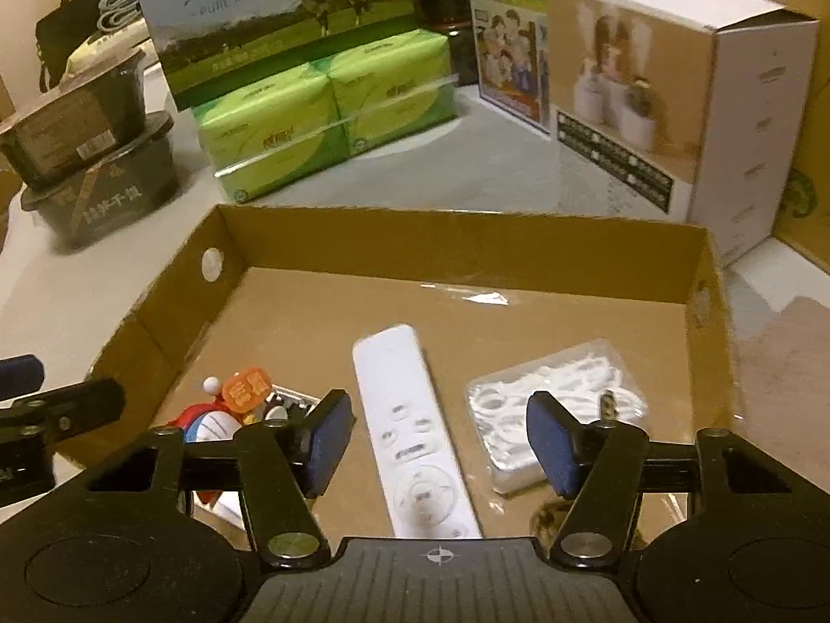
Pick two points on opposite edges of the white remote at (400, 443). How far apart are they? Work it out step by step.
Physical size ≈ 3.8 cm
Edges: (373, 453), (446, 429)
Size in the image = √((446 − 373)² + (453 − 429)²) = 77 px
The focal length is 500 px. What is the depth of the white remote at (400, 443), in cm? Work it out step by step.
Distance = focal length × physical size ÷ size in the image = 500 × 3.8 ÷ 77 = 24.7 cm
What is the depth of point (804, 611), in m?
0.036
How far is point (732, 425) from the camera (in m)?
0.173
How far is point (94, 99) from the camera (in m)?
0.380
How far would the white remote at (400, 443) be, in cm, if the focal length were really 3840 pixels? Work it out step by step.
Distance = focal length × physical size ÷ size in the image = 3840 × 3.8 ÷ 77 = 189.5 cm
